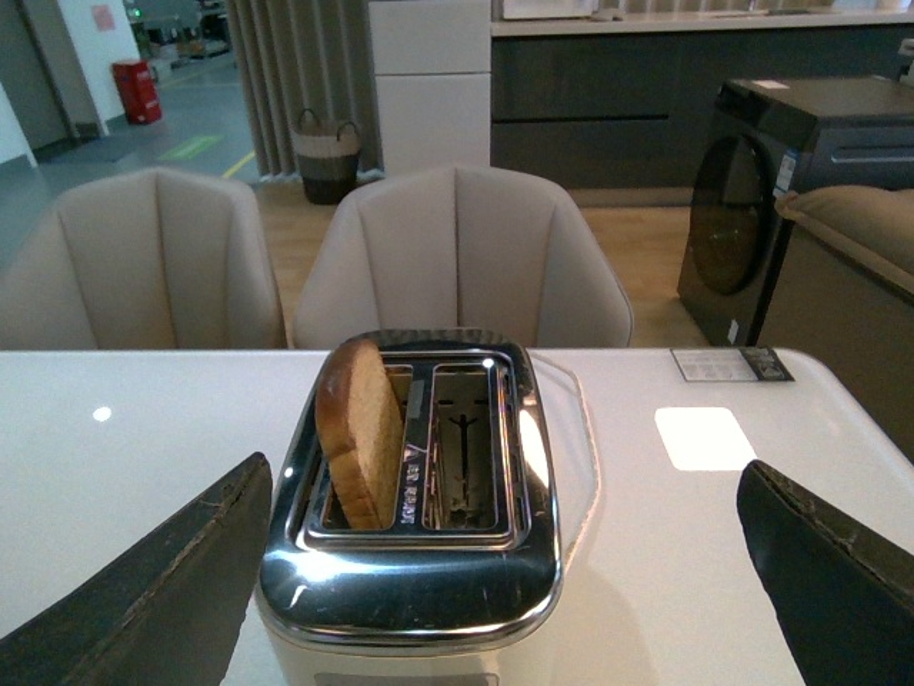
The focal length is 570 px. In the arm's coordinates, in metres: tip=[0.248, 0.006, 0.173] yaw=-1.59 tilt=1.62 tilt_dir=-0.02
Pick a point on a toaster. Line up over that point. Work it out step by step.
Toaster: pixel (416, 573)
Spot straight below the gripper: below the picture
Error right in the picture ≈ -0.032 m
Error up in the picture ≈ 0.107 m
Picture right, in the arm's axes = (cos(yaw), sin(yaw)) = (cos(-1.59), sin(-1.59)) = (-0.019, -1.000)
Picture up, in the arm's axes = (-sin(yaw), cos(yaw)) = (1.000, -0.019)
Move = error right × picture right + error up × picture up = -0.032 × (-0.019, -1.000) + 0.107 × (1.000, -0.019) = (0.108, 0.030) m
Target = tip + move = (0.248, 0.006) + (0.108, 0.030) = (0.356, 0.036) m
Length of the move = √(0.108² + 0.030²) = 0.112 m
Lined up already (within 0.02 m)? 0.112 ≥ 0.02, so no
